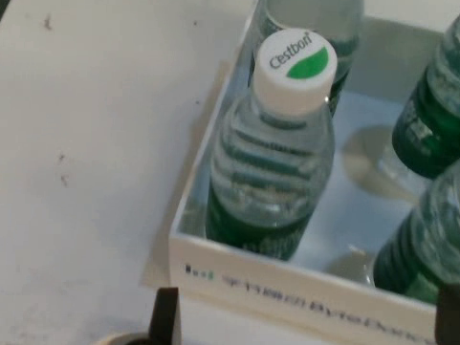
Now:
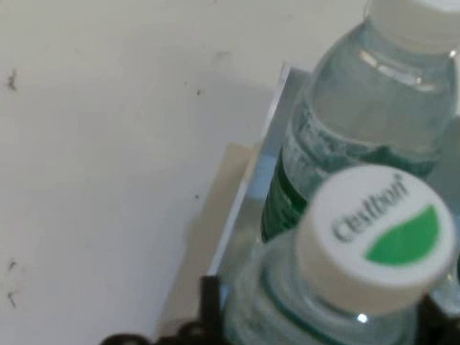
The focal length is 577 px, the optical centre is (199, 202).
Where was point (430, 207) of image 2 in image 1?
[324, 48]
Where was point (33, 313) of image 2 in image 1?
[81, 190]
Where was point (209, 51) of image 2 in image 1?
out of view
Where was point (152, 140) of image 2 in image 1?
[160, 63]
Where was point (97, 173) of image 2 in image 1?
[119, 89]
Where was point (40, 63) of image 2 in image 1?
[68, 8]
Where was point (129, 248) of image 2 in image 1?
[148, 143]
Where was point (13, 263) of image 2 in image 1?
[63, 156]
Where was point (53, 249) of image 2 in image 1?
[90, 146]
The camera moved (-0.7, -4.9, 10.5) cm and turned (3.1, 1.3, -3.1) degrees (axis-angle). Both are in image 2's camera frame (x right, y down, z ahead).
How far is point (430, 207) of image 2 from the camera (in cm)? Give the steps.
Same point in image 1: (324, 48)
Lens distortion: small
With the camera's turn undone = (324, 48) rotated by (-3.1, -1.3, 3.1) degrees = (316, 88)
Shift in y = 88 - 207 = -119 px
Pixels from centre = 88 - 202 = -114 px
Depth = (focal length × move down - pixels from centre × move ahead) / shift = (577 × (-4.9) - (-114) × 10.5) / (-119) = (-2827.3 - (-1197)) / (-119) = -1630.3 / (-119) = 13.7 cm
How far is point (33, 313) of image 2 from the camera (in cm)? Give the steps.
Same point in image 1: (81, 190)
Lens distortion: small
With the camera's turn undone = (81, 190) rotated by (-3.1, -1.3, 3.1) degrees = (67, 214)
Shift in y = 214 - 313 = -99 px
Pixels from centre = 214 - 202 = 12 px
Depth = (focal length × move down - pixels from centre × move ahead) / shift = (577 × (-4.9) - 12 × 10.5) / (-99) = (-2827.3 - 126) / (-99) = -2953.3 / (-99) = 29.8 cm
